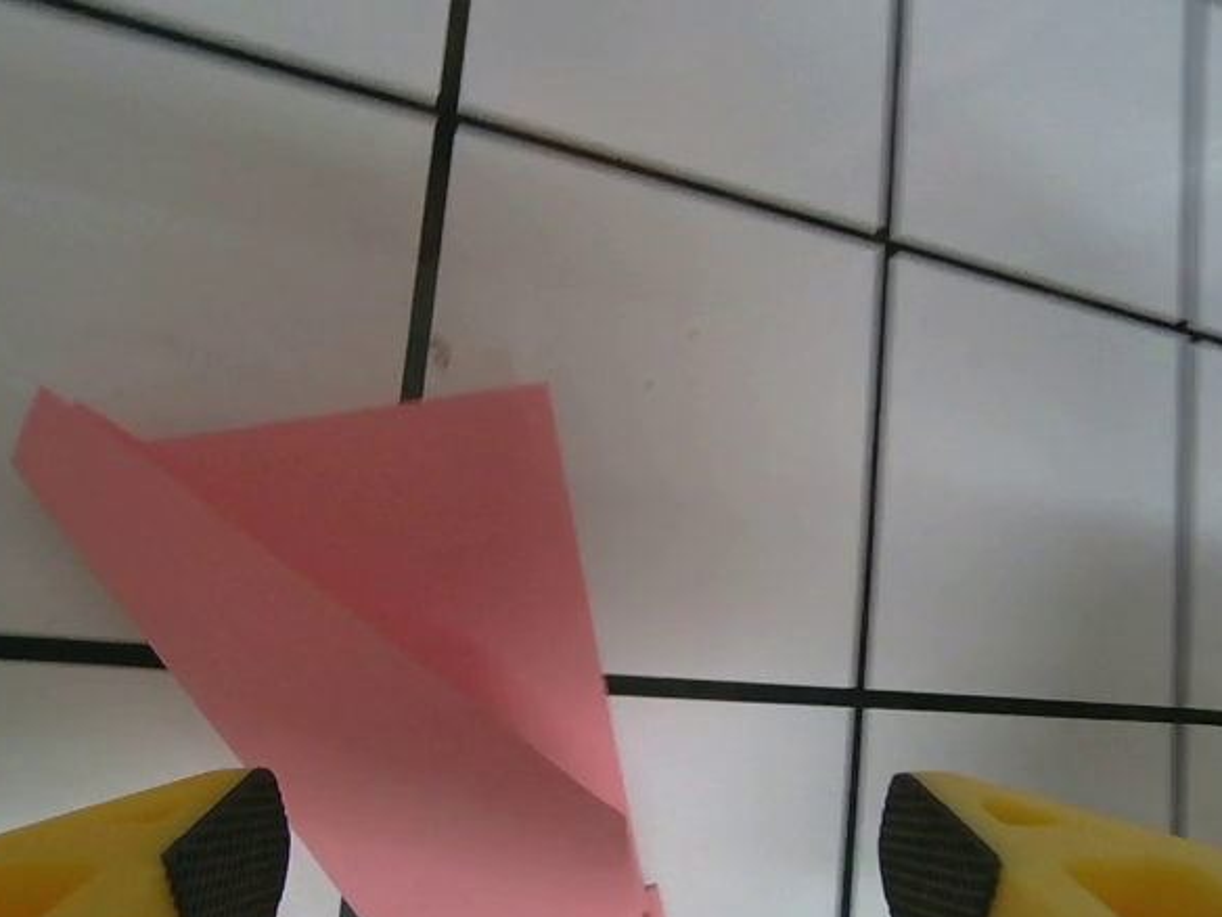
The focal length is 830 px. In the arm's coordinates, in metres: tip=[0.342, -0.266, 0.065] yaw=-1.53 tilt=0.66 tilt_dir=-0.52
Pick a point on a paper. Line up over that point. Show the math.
Paper: pixel (354, 585)
Spot straight below the gripper: (475, 739)
Gap right in the image ≈ -0.019 m
Gap up in the image ≈ 0.025 m
Image right, in the arm's axes = (cos(yaw), sin(yaw)) = (cos(-1.53), sin(-1.53)) = (0.041, -0.999)
Image up, in the arm's axes = (-sin(yaw), cos(yaw)) = (0.999, 0.041)
Move = gap right × image right + gap up × image up = -0.019 × (0.041, -0.999) + 0.025 × (0.999, 0.041) = (0.024, 0.020) m
New position = tip + move = (0.342, -0.266) + (0.024, 0.020) = (0.366, -0.246) m
Length of the move = √(0.024² + 0.020²) = 0.031 m
Lined up to begin with (within 0.02 m)? 0.031 ≥ 0.02, so no
